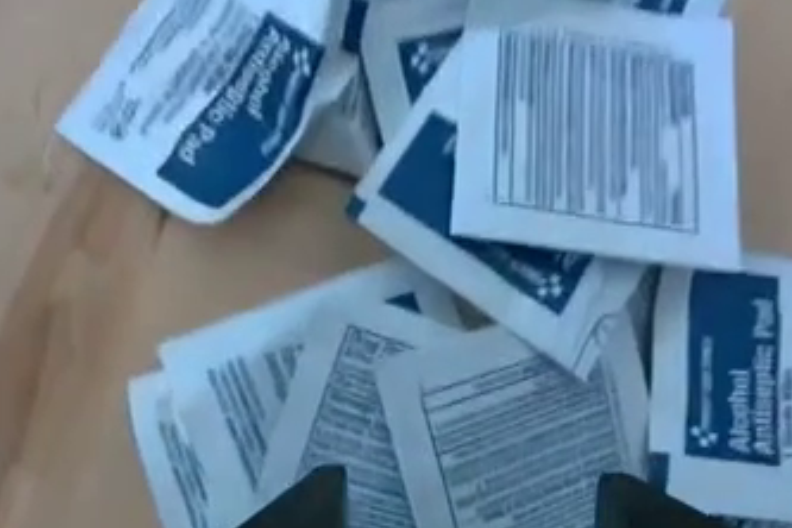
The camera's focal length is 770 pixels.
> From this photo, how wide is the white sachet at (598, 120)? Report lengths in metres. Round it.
Approx. 0.05 m
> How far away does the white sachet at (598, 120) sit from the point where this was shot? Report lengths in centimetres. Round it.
Approx. 14 cm
